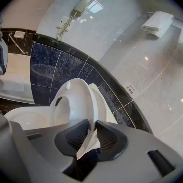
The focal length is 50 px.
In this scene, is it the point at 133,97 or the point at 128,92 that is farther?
the point at 128,92

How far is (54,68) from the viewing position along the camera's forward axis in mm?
407

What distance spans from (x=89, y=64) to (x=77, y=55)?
14.7 cm

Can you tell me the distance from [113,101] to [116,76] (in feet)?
0.55

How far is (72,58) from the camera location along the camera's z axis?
1.327ft

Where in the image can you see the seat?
(81,100)

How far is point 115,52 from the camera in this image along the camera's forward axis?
35.9cm

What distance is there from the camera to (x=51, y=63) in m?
0.36

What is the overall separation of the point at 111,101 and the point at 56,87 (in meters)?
0.59

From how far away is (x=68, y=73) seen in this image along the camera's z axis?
19.55 inches

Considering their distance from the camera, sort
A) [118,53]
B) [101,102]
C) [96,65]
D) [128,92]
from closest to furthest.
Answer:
[101,102] → [128,92] → [118,53] → [96,65]

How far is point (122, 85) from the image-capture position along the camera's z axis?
0.30 m

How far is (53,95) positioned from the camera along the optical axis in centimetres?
63.5

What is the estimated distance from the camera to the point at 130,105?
0.24 metres

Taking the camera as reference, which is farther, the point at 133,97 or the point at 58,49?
the point at 58,49

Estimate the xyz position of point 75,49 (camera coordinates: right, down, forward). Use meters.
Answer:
(-0.122, -0.332, 0.354)

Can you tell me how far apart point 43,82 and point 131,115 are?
76.6 centimetres

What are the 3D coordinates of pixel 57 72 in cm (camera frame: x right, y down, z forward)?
(-31.8, -17.6, 44.3)
